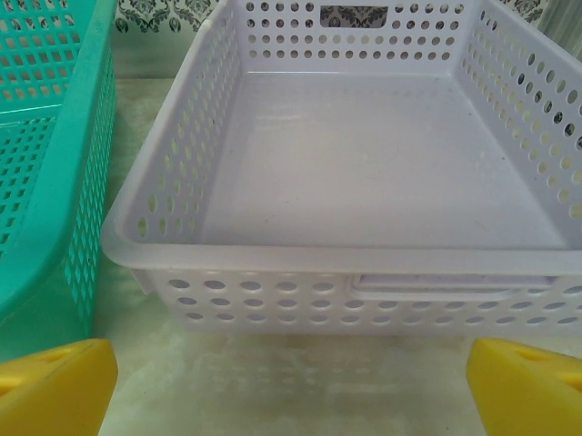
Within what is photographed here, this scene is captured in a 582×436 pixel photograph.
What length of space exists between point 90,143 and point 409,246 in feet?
0.600

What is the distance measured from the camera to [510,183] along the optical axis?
0.268 m

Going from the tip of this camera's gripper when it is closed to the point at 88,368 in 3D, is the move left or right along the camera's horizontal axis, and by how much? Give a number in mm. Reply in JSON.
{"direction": "left", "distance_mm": 48}

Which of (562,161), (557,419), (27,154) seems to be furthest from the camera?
(27,154)

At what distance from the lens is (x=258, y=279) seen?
142 mm

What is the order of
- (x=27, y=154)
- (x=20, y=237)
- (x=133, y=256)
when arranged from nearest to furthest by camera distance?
(x=20, y=237) < (x=133, y=256) < (x=27, y=154)

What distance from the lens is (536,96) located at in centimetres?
26.8

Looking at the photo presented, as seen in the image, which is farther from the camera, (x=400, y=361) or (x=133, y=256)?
(x=400, y=361)

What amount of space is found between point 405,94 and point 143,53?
11.96 inches

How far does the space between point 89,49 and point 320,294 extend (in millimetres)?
173

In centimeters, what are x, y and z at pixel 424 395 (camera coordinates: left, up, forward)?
(-6.3, -8.2, 16.7)

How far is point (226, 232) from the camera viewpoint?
0.774ft

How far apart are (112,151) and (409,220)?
24.8 centimetres

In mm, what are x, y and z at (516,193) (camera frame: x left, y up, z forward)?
(-164, 20, 259)

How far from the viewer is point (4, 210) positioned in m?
0.248

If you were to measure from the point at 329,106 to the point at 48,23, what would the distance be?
10.24 inches

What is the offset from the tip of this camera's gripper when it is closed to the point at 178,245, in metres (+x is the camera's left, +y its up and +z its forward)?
(0.040, 0.027, 0.031)

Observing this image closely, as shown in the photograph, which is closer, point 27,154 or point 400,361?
point 400,361

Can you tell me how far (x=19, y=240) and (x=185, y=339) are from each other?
0.109 meters

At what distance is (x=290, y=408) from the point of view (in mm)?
164

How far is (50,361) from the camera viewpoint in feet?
0.255

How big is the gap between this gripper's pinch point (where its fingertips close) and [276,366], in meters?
0.091

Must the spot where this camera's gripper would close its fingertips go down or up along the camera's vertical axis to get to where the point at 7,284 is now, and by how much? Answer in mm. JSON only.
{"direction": "up", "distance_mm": 20}

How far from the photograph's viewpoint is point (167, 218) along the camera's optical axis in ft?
0.591

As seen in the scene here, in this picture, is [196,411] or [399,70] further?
[399,70]

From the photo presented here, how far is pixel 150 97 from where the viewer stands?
371mm

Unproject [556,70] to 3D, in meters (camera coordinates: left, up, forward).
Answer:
(-0.184, 0.106, 0.246)
